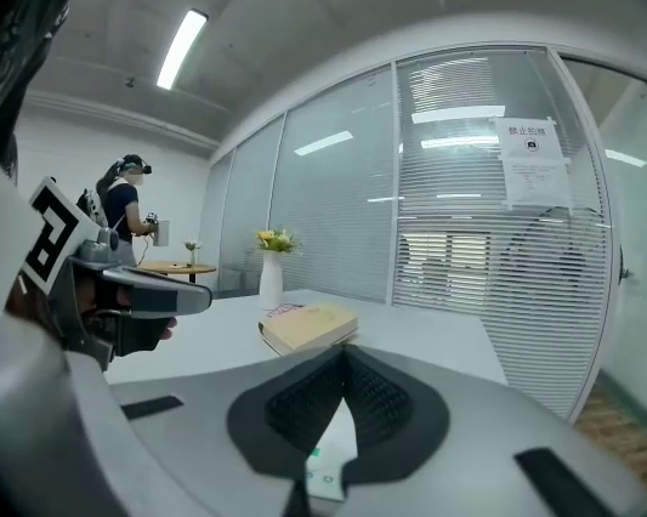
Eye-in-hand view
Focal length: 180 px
| closer to camera (the surface at <476, 279> vs the surface at <307, 293>) | surface at <476, 279> |
| further back: the surface at <205, 203> or the surface at <308, 143> | surface at <205, 203> |
| distance camera to the surface at <279, 200> (meters) | 1.5 |
| the surface at <202, 259> depth (from camera) (meters) | 2.8 |
| depth of the surface at <486, 200> (meters) | 0.6 |
